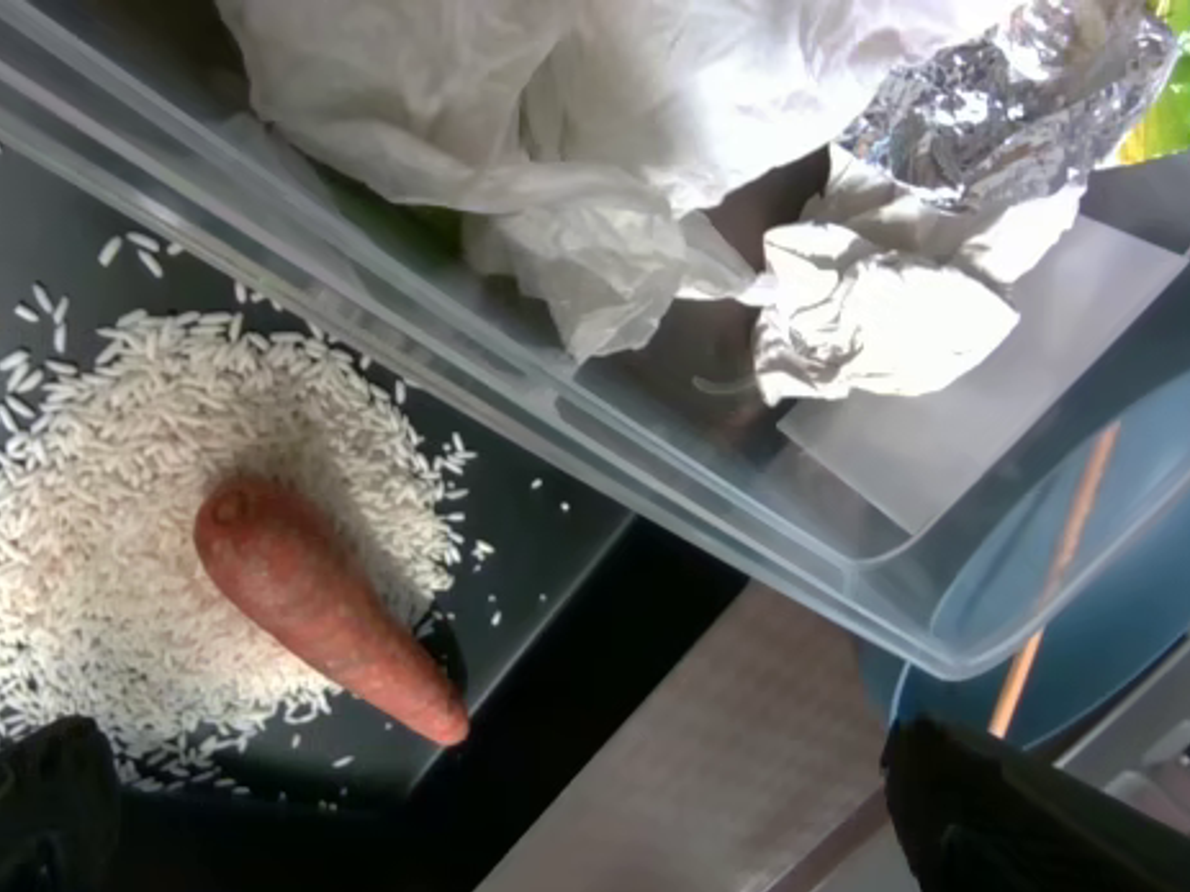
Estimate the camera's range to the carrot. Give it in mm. Around 181 mm.
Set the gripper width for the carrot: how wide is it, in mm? Around 23 mm.
